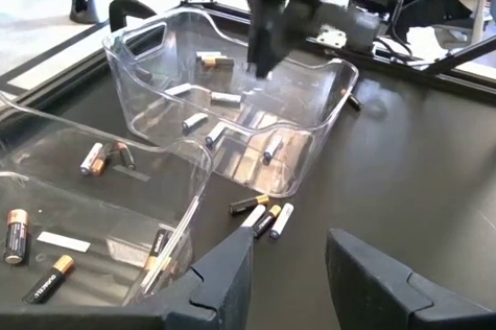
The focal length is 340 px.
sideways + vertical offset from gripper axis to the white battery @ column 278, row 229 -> Right by 9 millimeters, then down by 101 millimeters
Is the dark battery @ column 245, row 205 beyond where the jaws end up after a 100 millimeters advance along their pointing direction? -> Yes
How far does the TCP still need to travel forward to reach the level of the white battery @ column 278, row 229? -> 210 millimeters
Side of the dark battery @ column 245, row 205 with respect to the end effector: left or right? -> Left
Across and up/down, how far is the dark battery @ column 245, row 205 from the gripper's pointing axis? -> Left by 25 millimeters, then down by 85 millimeters
